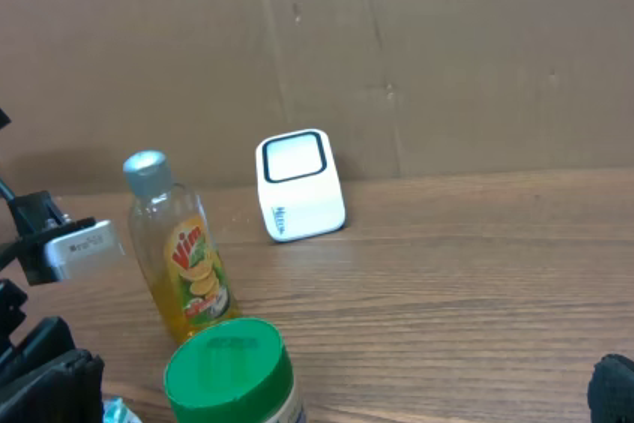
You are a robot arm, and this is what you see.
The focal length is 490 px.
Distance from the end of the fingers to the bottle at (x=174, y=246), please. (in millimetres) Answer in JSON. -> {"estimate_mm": 306}
